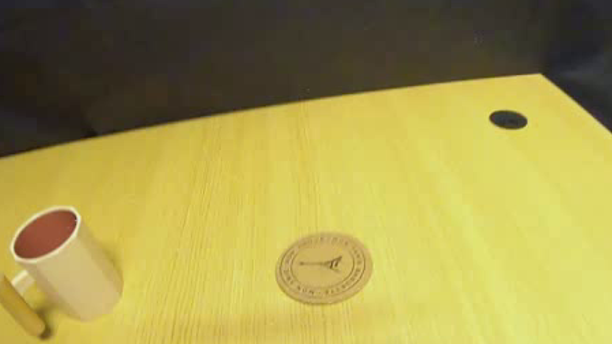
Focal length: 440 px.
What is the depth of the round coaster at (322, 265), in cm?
43.5
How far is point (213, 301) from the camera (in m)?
0.41
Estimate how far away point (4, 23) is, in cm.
48.4
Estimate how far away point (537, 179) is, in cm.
45.6
